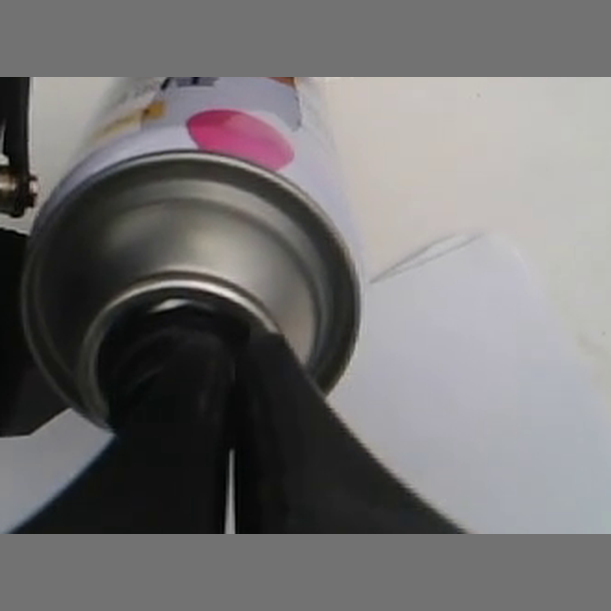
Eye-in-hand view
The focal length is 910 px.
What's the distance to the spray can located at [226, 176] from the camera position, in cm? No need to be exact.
14 centimeters.

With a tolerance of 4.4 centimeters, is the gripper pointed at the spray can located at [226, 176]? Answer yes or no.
yes

